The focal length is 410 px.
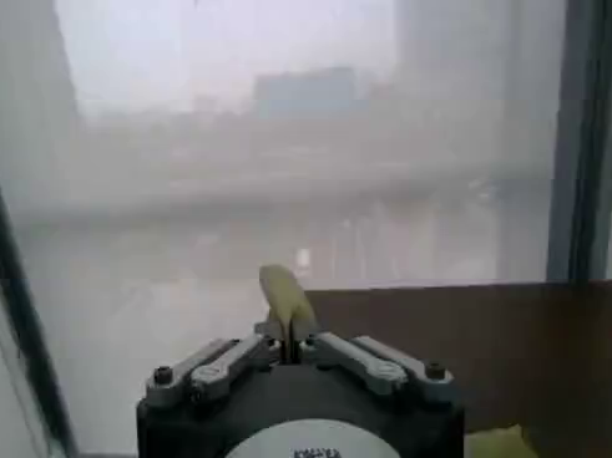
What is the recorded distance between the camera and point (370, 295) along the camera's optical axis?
691 mm

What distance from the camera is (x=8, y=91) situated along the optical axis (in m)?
0.776

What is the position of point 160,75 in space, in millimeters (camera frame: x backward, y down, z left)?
(-757, -293, 278)

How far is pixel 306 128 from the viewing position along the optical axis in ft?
2.573

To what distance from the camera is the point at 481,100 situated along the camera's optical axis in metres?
0.751

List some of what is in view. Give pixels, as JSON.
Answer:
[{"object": "yellow-green fabric", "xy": [286, 299]}]

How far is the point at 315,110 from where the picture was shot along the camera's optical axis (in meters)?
0.773

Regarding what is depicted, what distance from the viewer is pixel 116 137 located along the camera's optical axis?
32.00 inches

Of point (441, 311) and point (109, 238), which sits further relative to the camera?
point (109, 238)

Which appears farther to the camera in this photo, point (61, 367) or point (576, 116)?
point (61, 367)

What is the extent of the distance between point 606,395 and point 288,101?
0.620 m

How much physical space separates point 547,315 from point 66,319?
988 millimetres

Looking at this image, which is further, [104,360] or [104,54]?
[104,360]

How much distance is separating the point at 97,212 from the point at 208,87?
0.373 meters

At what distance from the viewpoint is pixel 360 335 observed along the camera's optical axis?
1.886ft

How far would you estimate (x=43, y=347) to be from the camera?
976mm

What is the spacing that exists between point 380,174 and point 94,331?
767 mm

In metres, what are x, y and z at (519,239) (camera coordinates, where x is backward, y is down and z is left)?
(-0.819, 0.020, -0.402)
